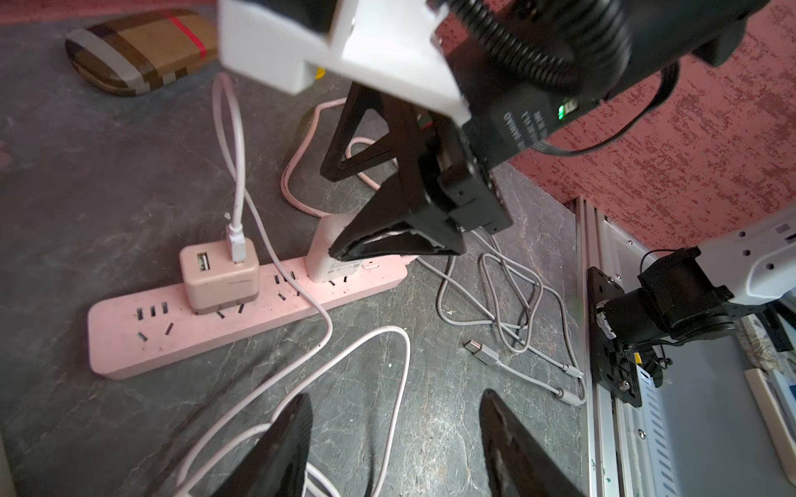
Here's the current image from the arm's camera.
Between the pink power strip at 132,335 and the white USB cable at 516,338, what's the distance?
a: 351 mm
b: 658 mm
a
